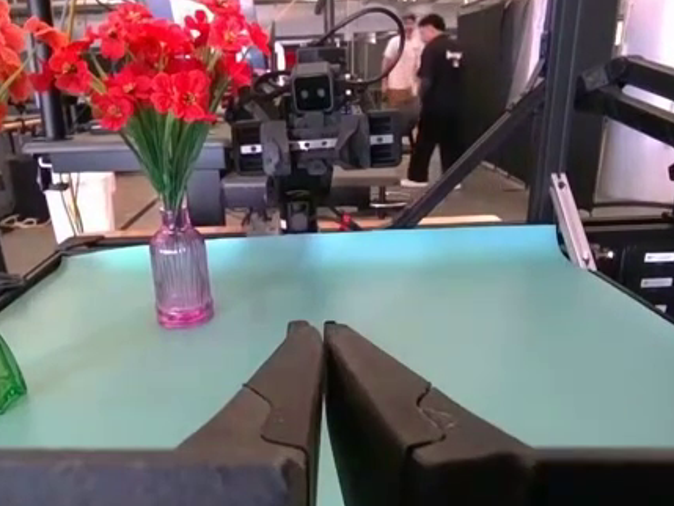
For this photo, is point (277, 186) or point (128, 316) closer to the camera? Point (128, 316) is in front.
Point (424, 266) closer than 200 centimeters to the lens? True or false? True.
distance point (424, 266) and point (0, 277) Estimated: 56.1 centimeters.
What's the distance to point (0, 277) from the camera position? About 61.1 centimeters from the camera.
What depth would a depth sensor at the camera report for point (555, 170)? Roughly 78.8 centimeters.
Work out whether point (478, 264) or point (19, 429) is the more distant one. point (478, 264)
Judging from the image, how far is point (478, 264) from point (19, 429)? Looks like 56.9 centimeters.
